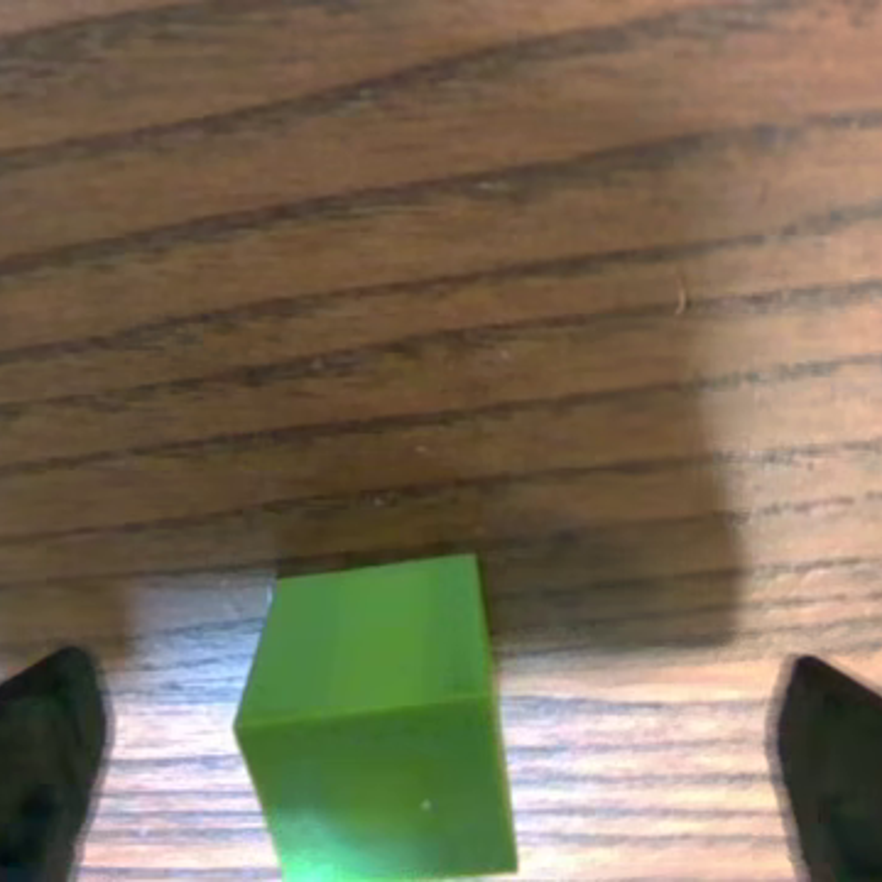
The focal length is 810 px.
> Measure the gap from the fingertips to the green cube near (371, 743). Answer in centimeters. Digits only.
1.9
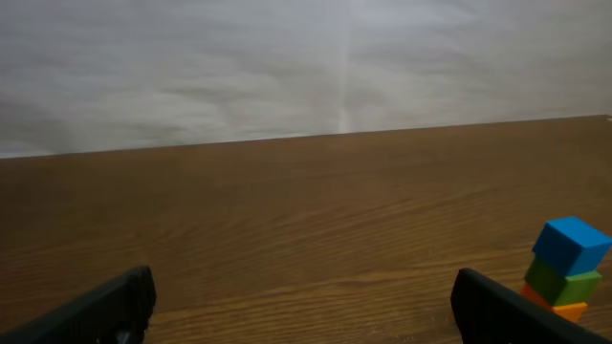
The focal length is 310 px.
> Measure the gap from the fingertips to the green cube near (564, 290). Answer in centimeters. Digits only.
22.4
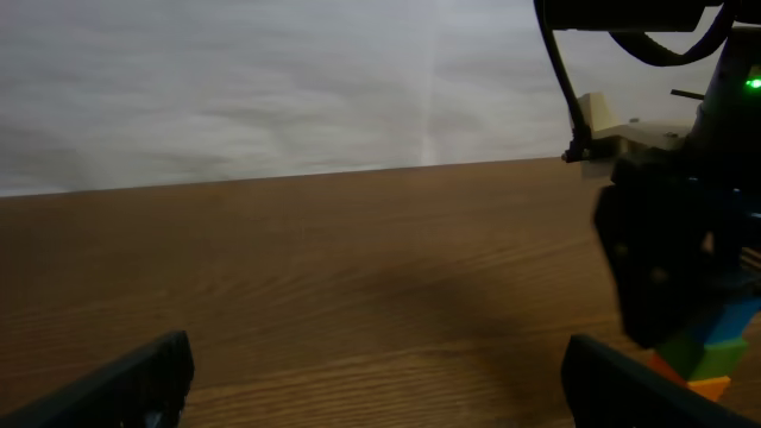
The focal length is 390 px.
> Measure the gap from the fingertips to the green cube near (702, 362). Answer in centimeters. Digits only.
22.4
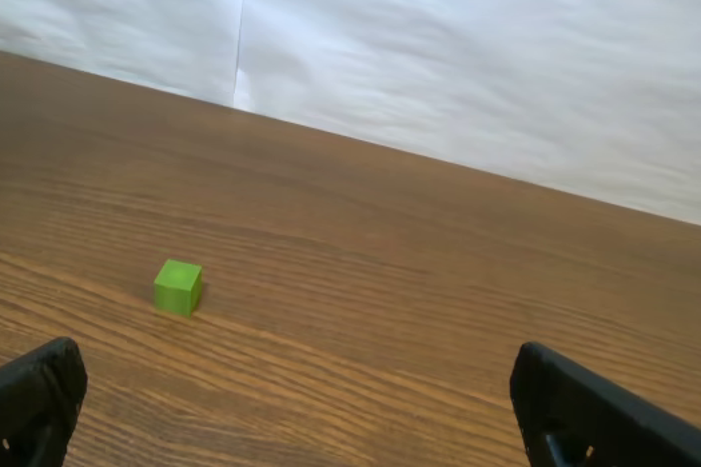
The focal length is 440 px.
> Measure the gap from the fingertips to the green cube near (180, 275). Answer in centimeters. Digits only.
23.1
